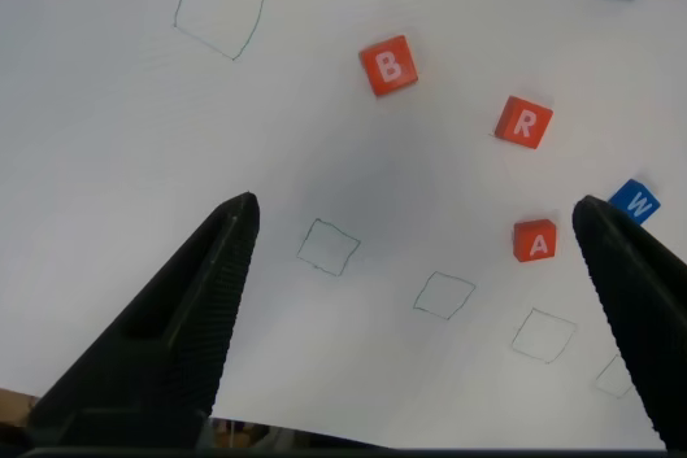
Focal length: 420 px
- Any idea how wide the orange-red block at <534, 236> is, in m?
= 0.033
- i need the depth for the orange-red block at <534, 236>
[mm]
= 331
